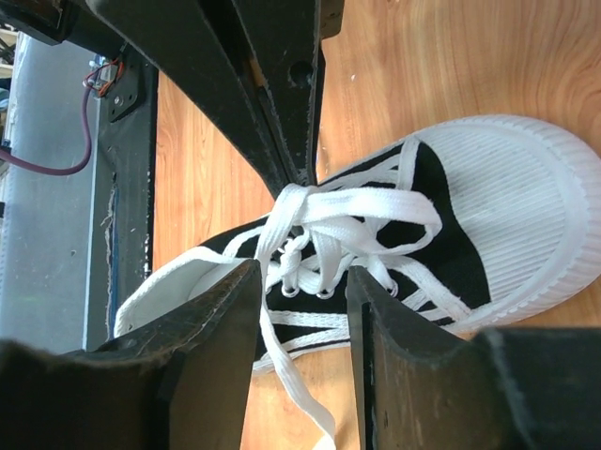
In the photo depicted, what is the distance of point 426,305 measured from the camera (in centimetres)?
15.1

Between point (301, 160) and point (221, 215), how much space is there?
0.622 ft

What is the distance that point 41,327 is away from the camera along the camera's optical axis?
21.41 inches

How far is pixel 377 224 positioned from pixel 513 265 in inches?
2.06

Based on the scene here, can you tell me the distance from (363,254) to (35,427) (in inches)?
4.99

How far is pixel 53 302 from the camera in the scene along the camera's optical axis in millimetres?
527

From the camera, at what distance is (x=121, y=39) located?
462mm

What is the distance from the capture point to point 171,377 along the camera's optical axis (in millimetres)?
63

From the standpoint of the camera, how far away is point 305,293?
0.581 ft

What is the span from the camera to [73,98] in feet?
1.940

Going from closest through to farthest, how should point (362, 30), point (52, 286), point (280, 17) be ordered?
point (280, 17), point (362, 30), point (52, 286)

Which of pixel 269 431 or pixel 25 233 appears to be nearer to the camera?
pixel 269 431

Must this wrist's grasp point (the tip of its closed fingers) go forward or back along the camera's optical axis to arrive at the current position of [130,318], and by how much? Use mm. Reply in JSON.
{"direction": "forward", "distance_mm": 76}

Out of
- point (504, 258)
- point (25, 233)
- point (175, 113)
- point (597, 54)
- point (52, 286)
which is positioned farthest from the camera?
point (25, 233)

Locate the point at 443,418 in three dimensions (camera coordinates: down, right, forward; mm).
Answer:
(23, 17, 47)

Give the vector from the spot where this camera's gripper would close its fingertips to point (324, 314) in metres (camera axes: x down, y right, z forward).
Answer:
(0.021, 0.009, 0.021)

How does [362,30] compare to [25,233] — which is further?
[25,233]

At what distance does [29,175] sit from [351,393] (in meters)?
0.683

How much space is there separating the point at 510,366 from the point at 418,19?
9.41 inches

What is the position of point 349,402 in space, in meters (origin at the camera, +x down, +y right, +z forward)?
(0.098, 0.027, 0.220)

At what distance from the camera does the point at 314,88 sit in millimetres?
124

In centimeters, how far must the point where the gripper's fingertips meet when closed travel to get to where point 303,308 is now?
3.2

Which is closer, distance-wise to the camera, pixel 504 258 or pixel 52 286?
pixel 504 258

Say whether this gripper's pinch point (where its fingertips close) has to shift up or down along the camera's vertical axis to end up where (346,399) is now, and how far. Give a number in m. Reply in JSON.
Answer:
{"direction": "down", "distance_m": 0.080}

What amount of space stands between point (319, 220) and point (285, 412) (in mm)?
157

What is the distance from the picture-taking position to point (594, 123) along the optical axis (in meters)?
0.161

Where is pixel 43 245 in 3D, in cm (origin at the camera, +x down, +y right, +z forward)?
(2.9, -36.3, 58.4)
